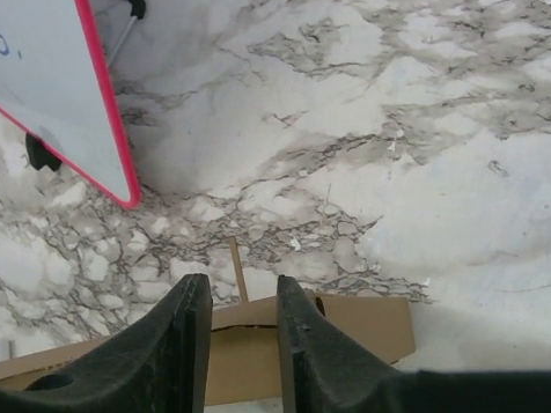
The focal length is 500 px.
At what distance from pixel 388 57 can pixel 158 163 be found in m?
0.187

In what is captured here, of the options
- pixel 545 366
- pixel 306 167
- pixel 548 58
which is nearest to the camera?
pixel 545 366

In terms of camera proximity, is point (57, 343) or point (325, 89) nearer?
point (325, 89)

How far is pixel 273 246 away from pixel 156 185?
113mm

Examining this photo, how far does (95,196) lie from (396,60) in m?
0.257

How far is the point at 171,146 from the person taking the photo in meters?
0.388

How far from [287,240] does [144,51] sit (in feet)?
0.694

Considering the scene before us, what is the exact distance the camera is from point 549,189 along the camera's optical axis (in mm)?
272

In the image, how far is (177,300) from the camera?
0.117 meters

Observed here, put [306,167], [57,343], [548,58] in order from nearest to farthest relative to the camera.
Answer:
1. [548,58]
2. [306,167]
3. [57,343]

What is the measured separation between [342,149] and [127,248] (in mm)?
183

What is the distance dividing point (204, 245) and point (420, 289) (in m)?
0.152

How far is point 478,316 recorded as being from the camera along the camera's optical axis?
27.4cm

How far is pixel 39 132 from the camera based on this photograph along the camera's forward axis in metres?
0.402

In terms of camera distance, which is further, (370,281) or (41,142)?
(41,142)

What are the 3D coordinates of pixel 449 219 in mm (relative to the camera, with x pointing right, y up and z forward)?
(100, -7, 291)

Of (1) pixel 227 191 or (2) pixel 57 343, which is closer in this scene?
(1) pixel 227 191

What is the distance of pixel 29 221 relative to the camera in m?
0.441

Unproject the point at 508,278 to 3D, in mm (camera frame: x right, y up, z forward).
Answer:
(125, -39, 271)

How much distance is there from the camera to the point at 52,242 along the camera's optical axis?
42.4cm

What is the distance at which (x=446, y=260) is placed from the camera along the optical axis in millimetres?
287

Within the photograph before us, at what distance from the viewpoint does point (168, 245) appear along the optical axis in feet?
1.218

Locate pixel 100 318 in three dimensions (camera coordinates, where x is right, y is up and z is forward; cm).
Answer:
(-13.7, -8.8, 38.6)
